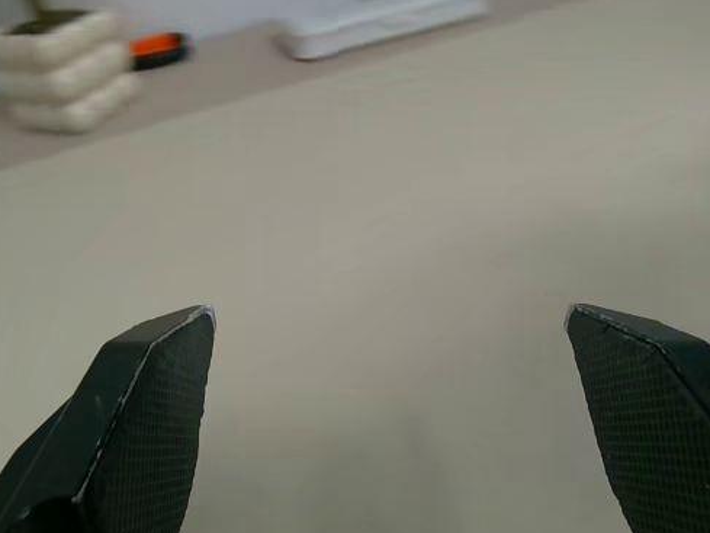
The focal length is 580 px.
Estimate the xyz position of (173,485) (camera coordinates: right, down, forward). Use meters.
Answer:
(-0.025, 0.030, 0.078)

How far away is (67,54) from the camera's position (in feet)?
1.441

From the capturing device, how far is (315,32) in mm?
506

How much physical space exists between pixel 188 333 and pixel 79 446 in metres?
0.030

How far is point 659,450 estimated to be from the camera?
7.5cm

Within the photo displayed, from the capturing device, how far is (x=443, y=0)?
0.529m

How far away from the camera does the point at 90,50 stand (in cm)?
45.7

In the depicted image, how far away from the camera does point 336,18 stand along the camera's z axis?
0.512 metres

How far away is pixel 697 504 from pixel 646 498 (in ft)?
0.036

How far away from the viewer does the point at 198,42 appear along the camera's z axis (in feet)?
1.956

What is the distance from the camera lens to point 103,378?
0.068 meters

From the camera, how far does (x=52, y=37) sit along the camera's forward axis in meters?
0.429

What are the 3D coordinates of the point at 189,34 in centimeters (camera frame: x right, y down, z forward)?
(-17.6, -24.7, 60.5)

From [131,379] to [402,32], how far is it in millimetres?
518

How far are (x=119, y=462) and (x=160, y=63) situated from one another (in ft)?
1.860

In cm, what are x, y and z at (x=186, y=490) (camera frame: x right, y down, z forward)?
(-2.5, 3.3, 8.3)

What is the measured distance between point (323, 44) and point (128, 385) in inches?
19.47
